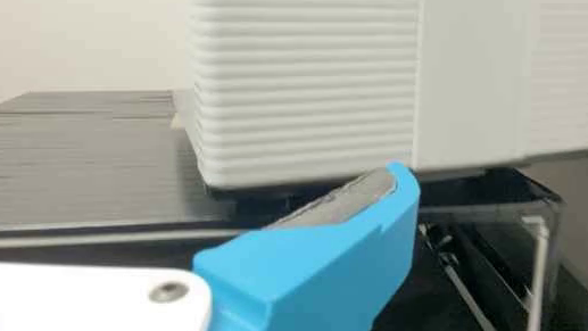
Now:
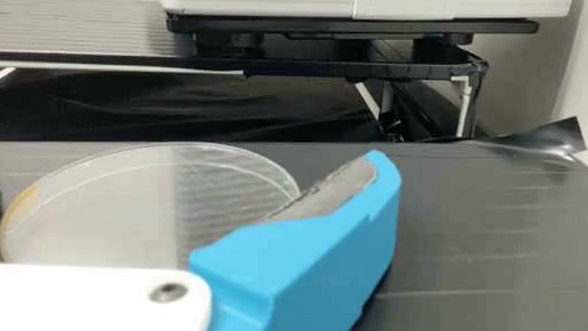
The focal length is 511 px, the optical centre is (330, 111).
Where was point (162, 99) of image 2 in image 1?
hidden
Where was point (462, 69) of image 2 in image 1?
[534, 209]
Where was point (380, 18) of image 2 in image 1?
[442, 167]
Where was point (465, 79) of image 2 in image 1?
[539, 220]
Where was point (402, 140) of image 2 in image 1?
[454, 259]
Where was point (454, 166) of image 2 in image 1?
out of view
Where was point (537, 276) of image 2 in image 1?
out of view
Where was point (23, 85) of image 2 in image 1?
hidden
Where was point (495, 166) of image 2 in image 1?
out of view
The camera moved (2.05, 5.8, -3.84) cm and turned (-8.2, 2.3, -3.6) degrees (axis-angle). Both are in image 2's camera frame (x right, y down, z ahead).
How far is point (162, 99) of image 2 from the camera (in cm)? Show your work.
Same point in image 1: hidden, so can't triangulate
Estimated depth ≈ 77.8 cm
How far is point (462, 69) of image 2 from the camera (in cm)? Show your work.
Same point in image 1: (534, 209)
Lens distortion: small
With the camera's turn undone = (534, 209) rotated by (8.2, -2.3, 3.6) degrees = (503, 145)
Disparity in y = 145 - 69 = 76 px
Pixels from centre = 145 - 111 = 34 px
Depth = (focal length × move down - pixels from centre × move ahead) / disparity = (511 × 5.8 - 34 × (-3.84)) / 76 = (2963.8 - (-130.56)) / 76 = 3094.36 / 76 = 40.7 cm
